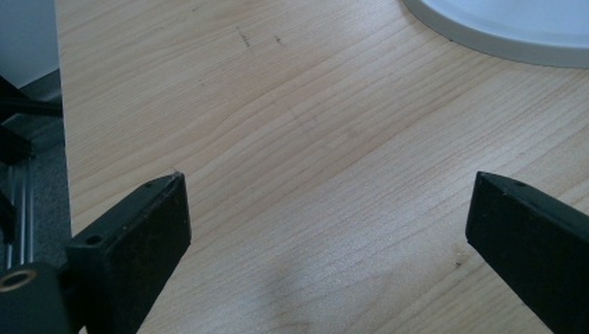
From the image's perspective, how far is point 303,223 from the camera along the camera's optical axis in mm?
145

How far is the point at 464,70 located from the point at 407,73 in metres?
0.03

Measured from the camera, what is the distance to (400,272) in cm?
12.6

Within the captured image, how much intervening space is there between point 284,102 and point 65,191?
3.756 ft

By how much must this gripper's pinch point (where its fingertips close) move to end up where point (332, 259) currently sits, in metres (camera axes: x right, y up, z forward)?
(0.007, -0.035, 0.022)

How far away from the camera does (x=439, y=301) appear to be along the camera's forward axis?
117 mm

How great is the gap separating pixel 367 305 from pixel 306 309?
25mm

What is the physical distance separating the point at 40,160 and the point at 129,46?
118.5 cm

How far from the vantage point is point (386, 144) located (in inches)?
6.17

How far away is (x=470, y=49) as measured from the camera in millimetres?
176

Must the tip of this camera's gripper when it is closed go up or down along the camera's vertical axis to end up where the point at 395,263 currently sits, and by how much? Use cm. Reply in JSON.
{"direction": "down", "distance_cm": 3.5}

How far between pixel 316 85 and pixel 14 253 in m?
1.20

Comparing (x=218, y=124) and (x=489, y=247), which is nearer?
(x=489, y=247)

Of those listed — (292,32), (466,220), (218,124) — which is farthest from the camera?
(292,32)

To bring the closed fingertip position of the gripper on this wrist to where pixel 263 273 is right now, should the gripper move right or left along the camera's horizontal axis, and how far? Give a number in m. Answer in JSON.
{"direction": "left", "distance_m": 0.024}

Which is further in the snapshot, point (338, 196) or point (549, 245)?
point (338, 196)

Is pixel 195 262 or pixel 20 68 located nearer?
pixel 195 262

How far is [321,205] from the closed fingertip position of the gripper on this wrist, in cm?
3.8

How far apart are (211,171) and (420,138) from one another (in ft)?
0.38

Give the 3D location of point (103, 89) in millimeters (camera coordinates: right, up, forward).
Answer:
(-148, 60, 232)

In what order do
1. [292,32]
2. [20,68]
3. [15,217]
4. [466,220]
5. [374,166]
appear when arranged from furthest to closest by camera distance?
[20,68] → [15,217] → [292,32] → [374,166] → [466,220]

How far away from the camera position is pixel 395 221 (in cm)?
13.6

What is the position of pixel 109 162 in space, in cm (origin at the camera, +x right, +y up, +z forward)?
(-11.9, 0.3, 19.3)

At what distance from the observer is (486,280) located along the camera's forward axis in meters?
0.12

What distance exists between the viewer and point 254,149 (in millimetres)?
173

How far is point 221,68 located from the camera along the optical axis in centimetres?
21.5

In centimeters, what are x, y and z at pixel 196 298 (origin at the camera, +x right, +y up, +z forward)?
(-4.5, -6.1, 13.8)
